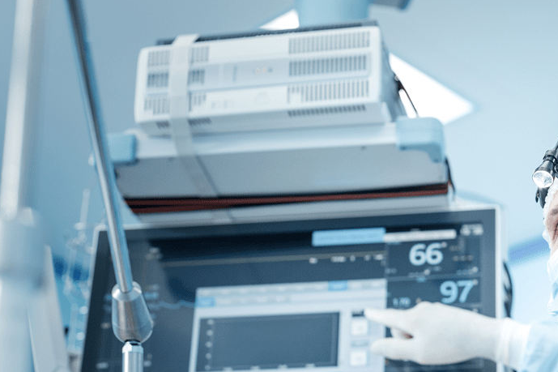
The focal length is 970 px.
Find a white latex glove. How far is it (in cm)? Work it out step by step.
Position in the image: (436, 333)
Edge pixels: (364, 314), (498, 338)
Span in pixels = √((498 − 364)² + (338 − 314)²) = 136 px
Actual span ≈ 17.4 cm
Distance = focal length × actual span / span in pixels = 970 × 17.4 / 136 = 124.1 cm
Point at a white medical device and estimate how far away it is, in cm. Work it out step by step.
Position in the image: (272, 124)
Edge pixels: (108, 136), (436, 121)
Span in pixels = √((436 − 108)² + (136 − 121)²) = 328 px
Actual span ≈ 42.5 cm
Distance = focal length × actual span / span in pixels = 970 × 42.5 / 328 = 125.7 cm
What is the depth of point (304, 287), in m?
1.296
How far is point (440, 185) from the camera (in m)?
1.290
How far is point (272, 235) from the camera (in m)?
1.339
